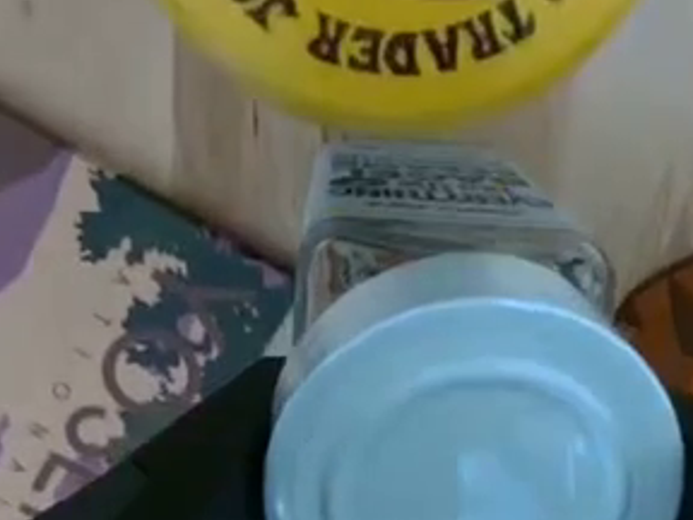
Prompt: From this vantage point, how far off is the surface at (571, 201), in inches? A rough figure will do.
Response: It's roughly 7in from the lens.

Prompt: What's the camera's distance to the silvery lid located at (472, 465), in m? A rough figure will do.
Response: Approximately 0.08m.

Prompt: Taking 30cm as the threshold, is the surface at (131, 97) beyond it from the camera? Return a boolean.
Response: false

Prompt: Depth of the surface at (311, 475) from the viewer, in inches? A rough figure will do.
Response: It's 3in away.

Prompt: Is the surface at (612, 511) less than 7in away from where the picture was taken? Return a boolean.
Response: true

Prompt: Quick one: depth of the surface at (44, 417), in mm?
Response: Its depth is about 189mm.

